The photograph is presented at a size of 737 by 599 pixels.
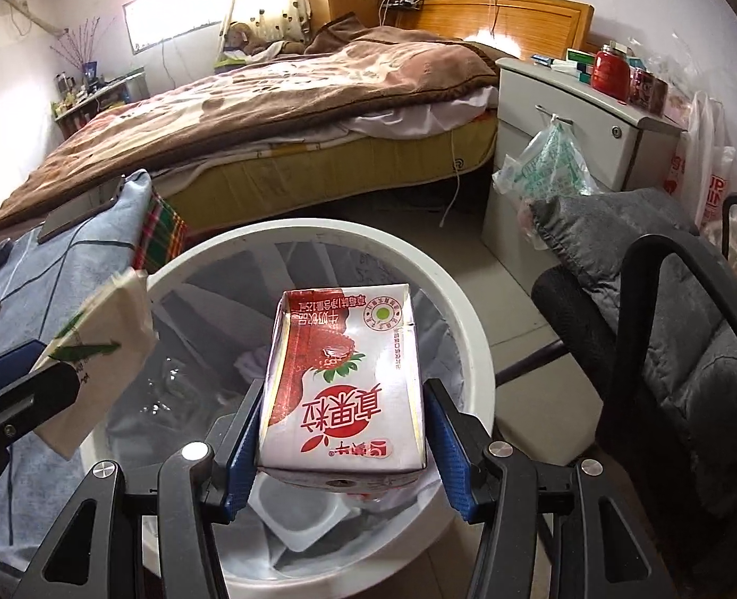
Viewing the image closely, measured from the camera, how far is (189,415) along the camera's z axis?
210mm

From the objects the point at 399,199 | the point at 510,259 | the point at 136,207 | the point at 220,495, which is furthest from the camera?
the point at 399,199

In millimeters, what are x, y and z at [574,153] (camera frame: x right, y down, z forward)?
(398, -277, 492)

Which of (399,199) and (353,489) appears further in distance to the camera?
(399,199)

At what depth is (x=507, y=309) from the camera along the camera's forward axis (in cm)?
81.5

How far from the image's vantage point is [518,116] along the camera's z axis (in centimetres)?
60.7

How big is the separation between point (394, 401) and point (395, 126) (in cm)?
71.9

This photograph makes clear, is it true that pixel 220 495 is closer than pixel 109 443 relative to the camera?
Yes

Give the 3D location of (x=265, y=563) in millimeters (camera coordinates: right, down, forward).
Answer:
(-46, 127, 113)

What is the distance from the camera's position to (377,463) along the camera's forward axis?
0.082 m

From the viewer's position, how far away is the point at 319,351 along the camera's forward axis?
11.0cm

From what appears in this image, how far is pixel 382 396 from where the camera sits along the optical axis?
96 mm

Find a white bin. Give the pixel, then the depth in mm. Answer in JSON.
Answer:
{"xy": [474, 336], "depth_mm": 159}

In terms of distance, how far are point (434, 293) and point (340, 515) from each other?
0.518 feet

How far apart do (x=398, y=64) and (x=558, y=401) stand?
3.487 feet

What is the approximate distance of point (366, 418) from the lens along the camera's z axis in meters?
0.091

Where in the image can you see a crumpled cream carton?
[102, 336]

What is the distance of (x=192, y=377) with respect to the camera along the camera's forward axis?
22.6 cm

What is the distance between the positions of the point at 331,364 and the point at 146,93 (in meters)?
2.955

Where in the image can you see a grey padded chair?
(670, 326)
